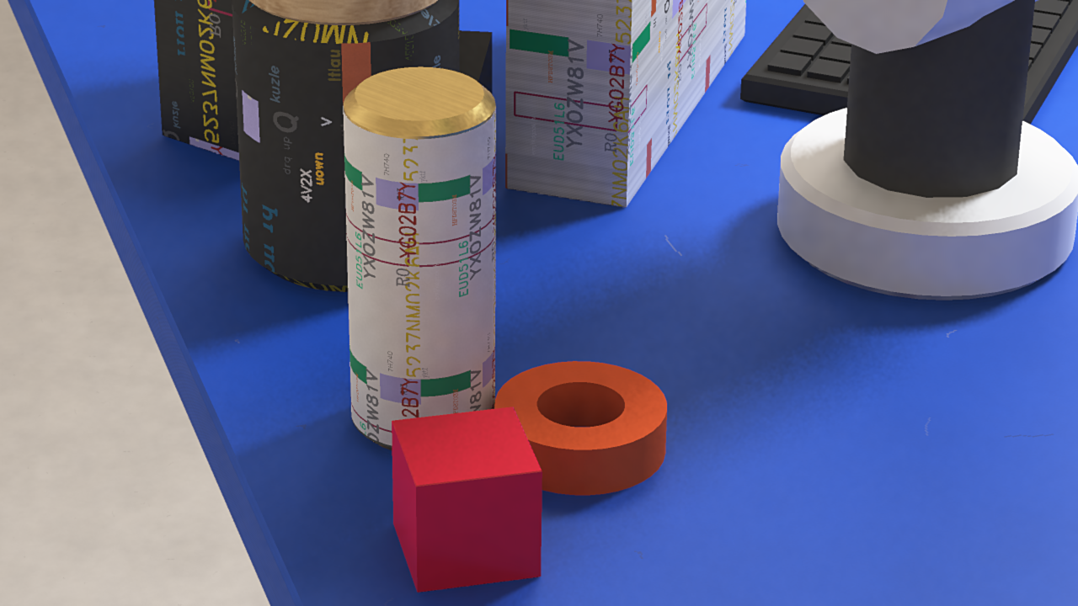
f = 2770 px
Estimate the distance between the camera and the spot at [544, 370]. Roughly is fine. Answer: The camera depth at the spot at [544, 370] is 1.02 meters.
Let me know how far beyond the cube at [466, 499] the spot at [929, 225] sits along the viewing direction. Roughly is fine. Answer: The depth of the spot at [929, 225] minus the depth of the cube at [466, 499] comes out to 0.18 meters.
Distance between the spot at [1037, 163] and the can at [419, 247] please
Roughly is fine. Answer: Taking depth into account, the spot at [1037, 163] and the can at [419, 247] are 0.31 meters apart.
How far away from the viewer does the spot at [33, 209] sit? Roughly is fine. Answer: The distance between the lens and the spot at [33, 209] is 3.10 meters.
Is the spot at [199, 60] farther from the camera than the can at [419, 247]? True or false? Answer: true
